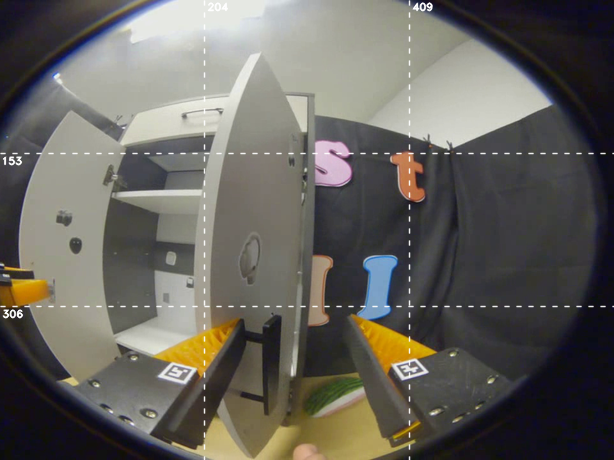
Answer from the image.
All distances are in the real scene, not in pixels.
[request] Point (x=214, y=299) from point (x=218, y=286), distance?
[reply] 12 millimeters
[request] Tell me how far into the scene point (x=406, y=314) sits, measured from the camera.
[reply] 846 millimeters
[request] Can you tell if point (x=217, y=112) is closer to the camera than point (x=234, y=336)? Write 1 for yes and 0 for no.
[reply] 0
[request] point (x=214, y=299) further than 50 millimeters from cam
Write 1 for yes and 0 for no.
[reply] 1
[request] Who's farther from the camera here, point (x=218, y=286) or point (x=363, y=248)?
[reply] point (x=363, y=248)
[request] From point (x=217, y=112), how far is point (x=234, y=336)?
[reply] 501 millimeters
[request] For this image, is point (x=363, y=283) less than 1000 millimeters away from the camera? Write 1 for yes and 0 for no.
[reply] 1
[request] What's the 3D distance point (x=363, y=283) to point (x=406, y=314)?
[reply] 326 millimeters
